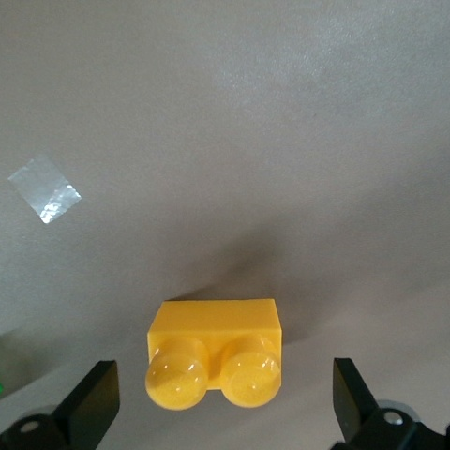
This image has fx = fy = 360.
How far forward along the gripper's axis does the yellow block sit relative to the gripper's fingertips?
5 millimeters.
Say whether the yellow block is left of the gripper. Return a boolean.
True
